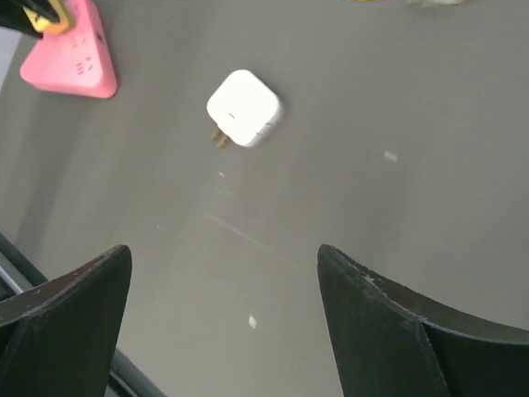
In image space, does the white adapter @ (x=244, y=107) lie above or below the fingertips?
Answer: Above
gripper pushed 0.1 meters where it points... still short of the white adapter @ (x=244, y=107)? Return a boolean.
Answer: True
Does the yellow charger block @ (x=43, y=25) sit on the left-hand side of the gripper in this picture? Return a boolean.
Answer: True
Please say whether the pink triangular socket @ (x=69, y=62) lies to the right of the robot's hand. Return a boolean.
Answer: False
